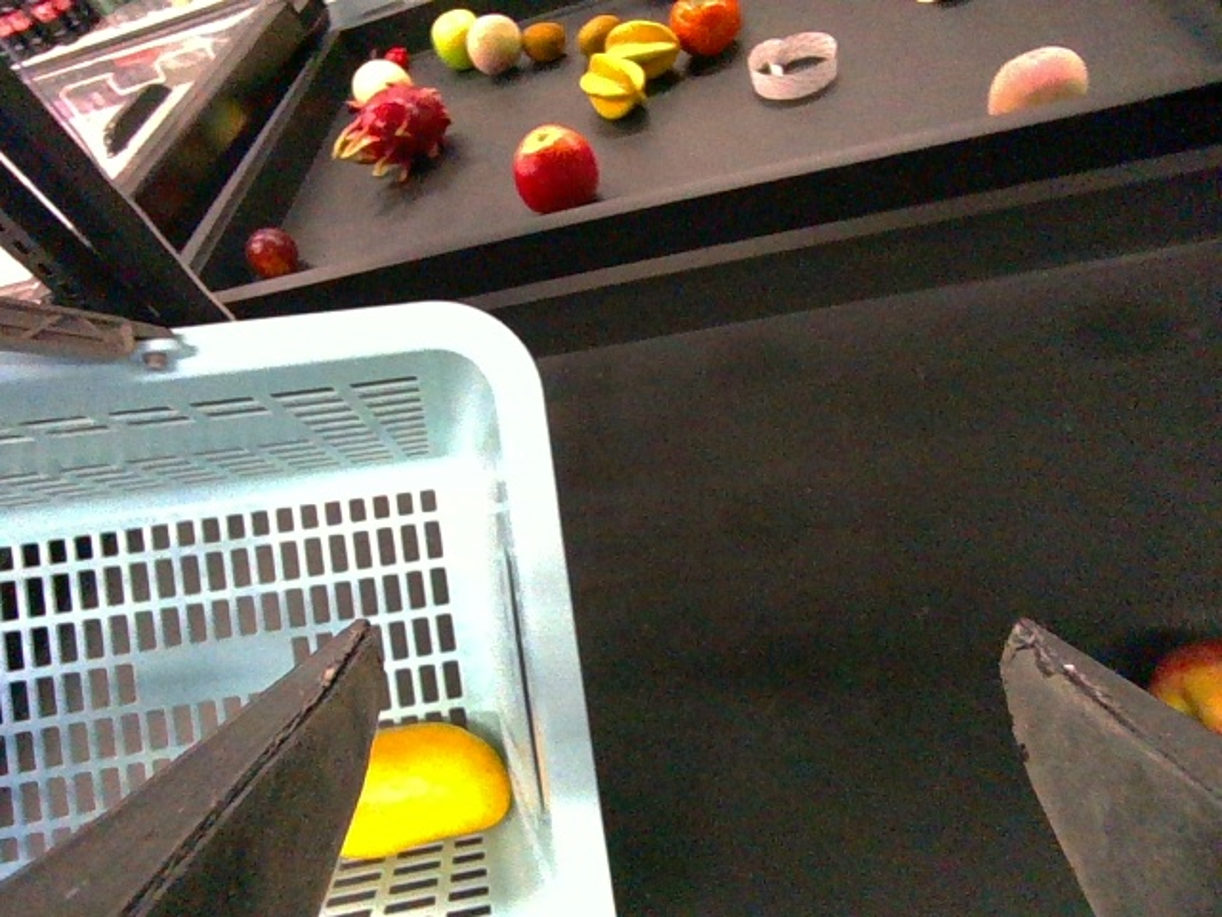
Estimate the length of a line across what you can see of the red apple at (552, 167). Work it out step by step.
Real span ~ 8.9 cm
Edge pixels: (514, 177), (593, 157)
Apparent span = sqrt((593 - 514)**2 + (177 - 157)**2) = 81 px
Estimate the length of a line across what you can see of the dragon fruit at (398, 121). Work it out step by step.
Real span ~ 13.1 cm
Edge pixels: (374, 175), (414, 86)
Apparent span = sqrt((414 - 374)**2 + (175 - 86)**2) = 98 px
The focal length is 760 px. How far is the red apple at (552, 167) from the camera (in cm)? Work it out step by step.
Depth = focal length * real span / apparent span = 760 * 8.9 / 81 = 83.5 cm
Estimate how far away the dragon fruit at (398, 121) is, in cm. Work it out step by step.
Depth = focal length * real span / apparent span = 760 * 13.1 / 98 = 101.6 cm
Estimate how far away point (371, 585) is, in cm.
44.5
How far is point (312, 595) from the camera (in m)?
0.442
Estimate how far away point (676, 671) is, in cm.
49.6
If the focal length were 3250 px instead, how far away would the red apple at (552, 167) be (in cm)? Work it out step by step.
Depth = focal length * real span / apparent span = 3250 * 8.9 / 81 = 357.1 cm
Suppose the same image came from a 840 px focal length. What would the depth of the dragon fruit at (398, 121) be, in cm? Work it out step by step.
Depth = focal length * real span / apparent span = 840 * 13.1 / 98 = 112.3 cm
